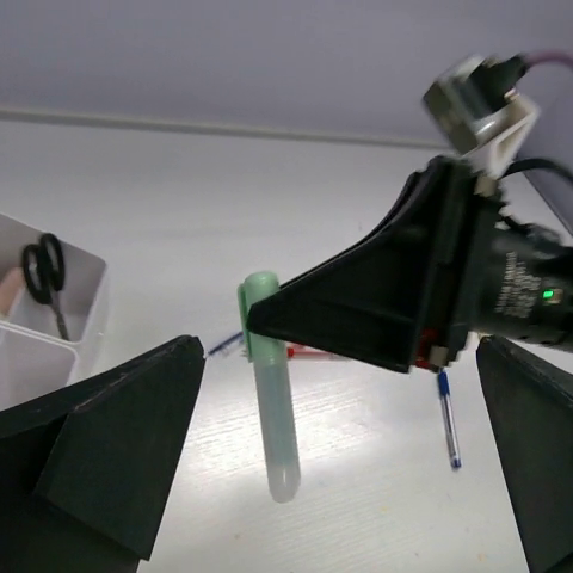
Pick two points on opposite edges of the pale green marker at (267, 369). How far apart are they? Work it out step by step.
Real size ≈ 12.2 cm
Edges: (255, 272), (284, 502)
Size in pixels = √((284 - 255)² + (502 - 272)²) = 232 px
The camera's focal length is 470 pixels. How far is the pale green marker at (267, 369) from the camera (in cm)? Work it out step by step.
Distance = focal length × real size / size in pixels = 470 × 12.2 / 232 = 24.7 cm
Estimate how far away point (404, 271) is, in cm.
22.0
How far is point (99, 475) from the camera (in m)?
0.092
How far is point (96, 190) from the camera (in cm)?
54.6
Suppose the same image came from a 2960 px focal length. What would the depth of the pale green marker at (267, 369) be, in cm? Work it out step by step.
Distance = focal length × real size / size in pixels = 2960 × 12.2 / 232 = 155.7 cm
